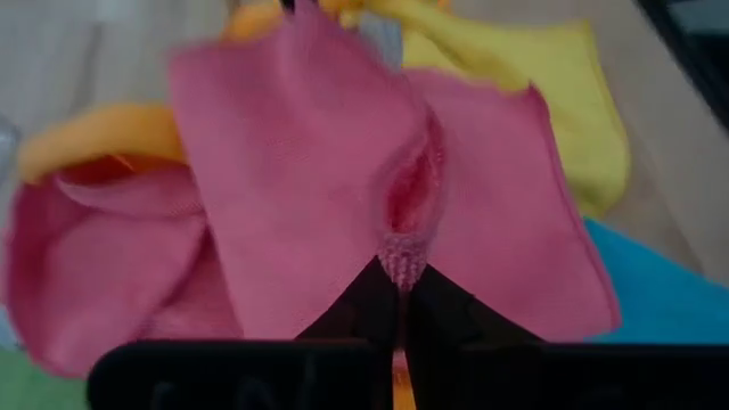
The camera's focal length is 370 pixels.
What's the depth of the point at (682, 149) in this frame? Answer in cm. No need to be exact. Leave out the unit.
24

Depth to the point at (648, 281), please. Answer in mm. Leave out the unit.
176

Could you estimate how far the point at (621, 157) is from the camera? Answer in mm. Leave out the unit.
222

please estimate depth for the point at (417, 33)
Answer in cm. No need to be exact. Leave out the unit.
25

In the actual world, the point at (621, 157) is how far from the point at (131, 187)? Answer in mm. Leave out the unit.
270

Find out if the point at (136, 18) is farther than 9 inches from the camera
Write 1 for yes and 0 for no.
1

